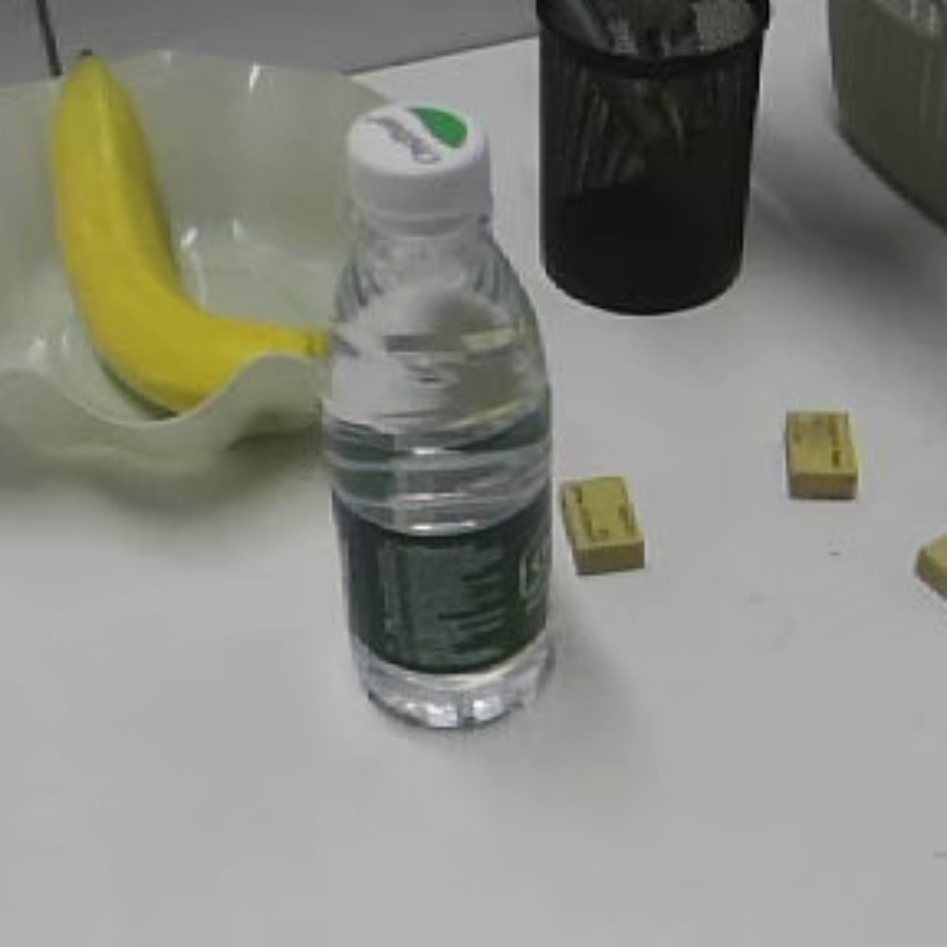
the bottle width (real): 5.3 cm
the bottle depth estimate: 37.1 cm
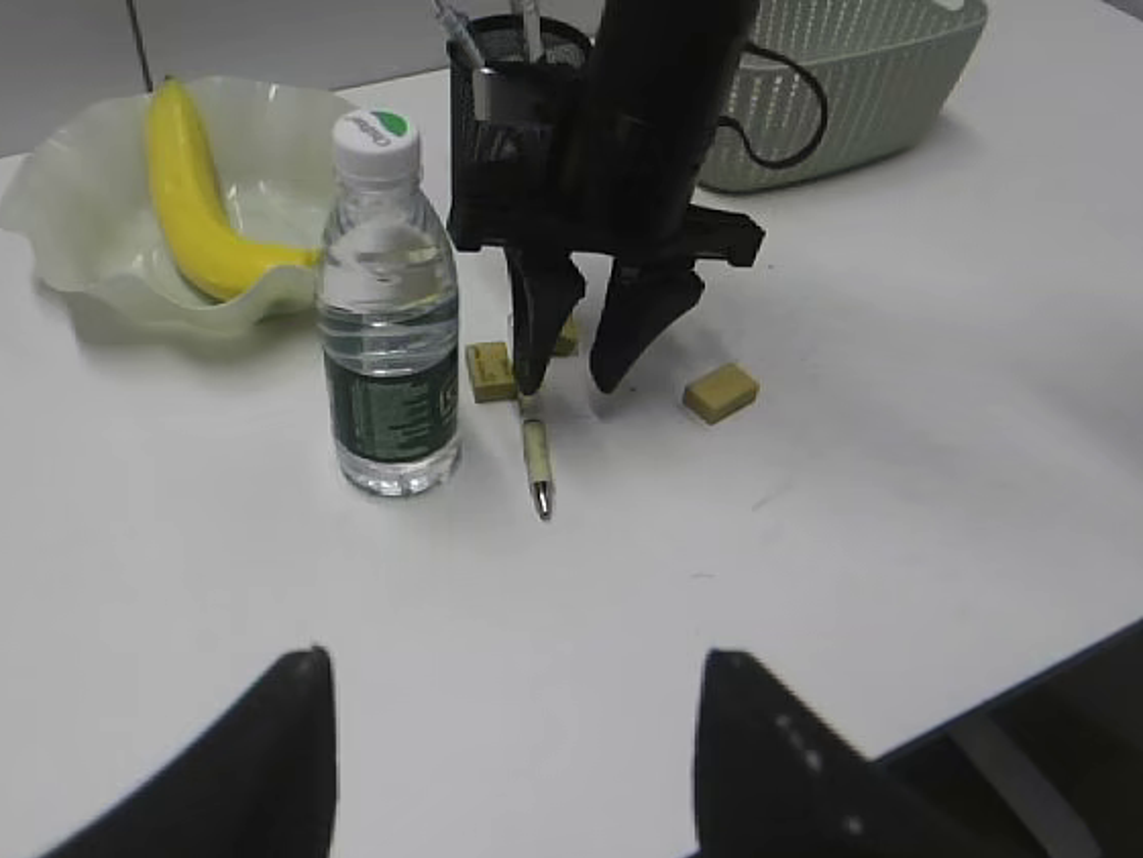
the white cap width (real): 2.9 cm
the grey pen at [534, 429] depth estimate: 48.2 cm
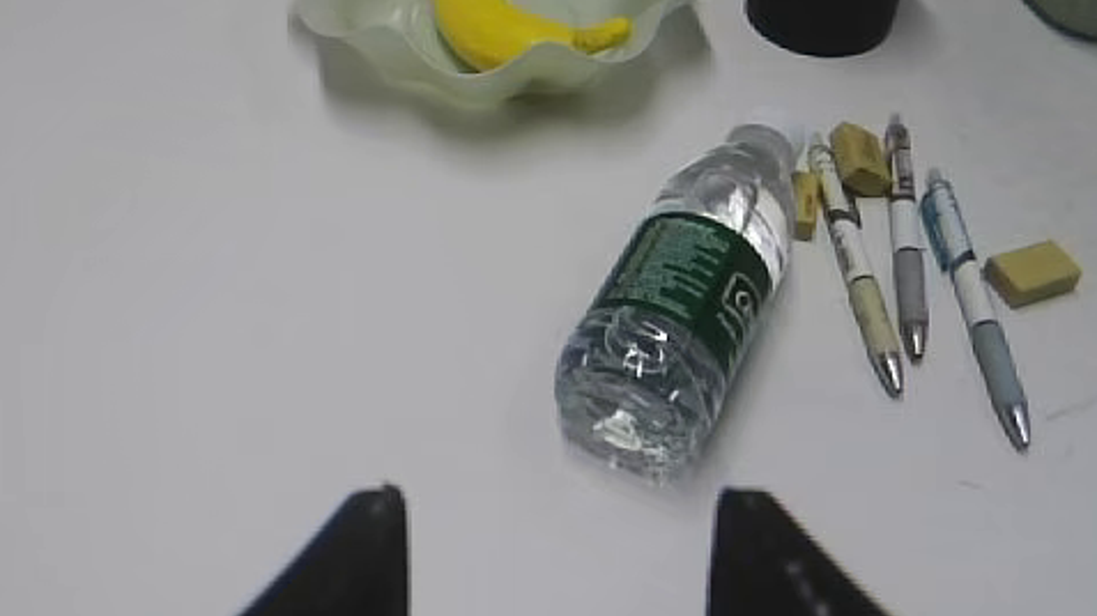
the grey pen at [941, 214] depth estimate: 49.4 cm
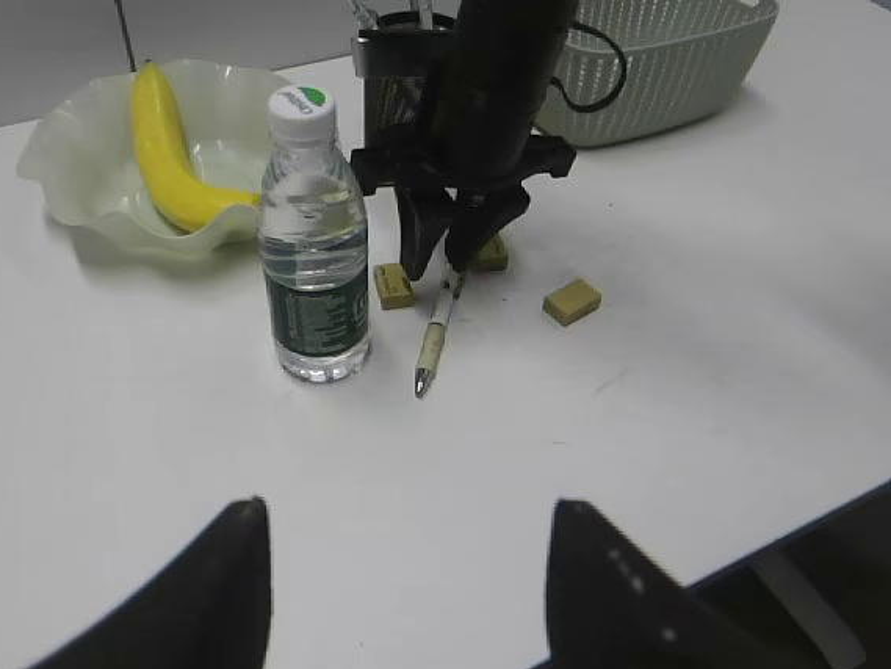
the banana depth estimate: 52.3 cm
